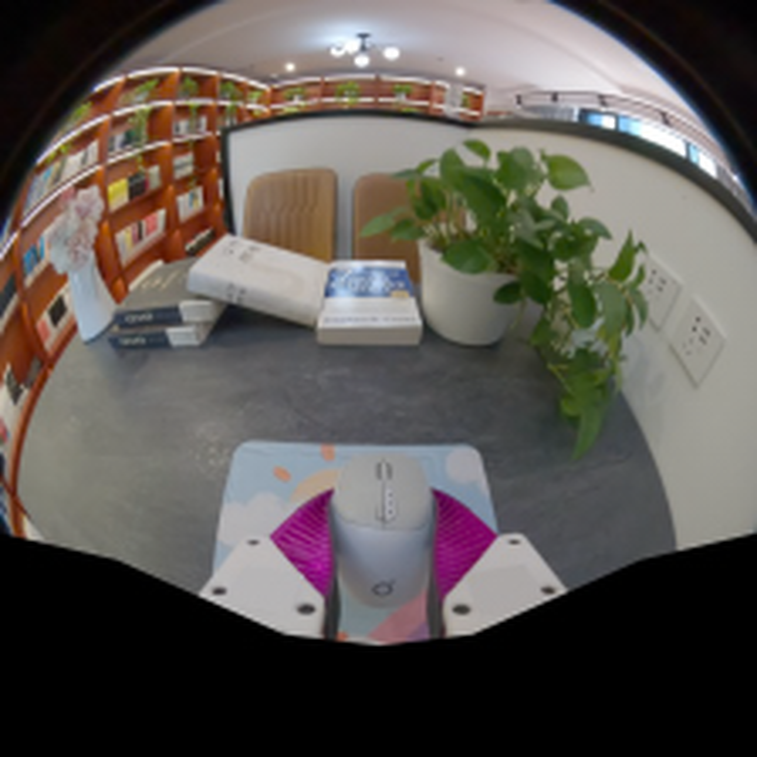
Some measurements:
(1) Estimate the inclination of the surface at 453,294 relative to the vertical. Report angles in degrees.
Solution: 8
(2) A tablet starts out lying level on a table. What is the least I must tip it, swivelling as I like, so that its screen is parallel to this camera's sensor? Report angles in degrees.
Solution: 44
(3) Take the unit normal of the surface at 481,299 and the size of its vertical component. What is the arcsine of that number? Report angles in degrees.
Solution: 10
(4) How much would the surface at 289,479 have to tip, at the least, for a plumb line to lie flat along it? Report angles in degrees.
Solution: 90
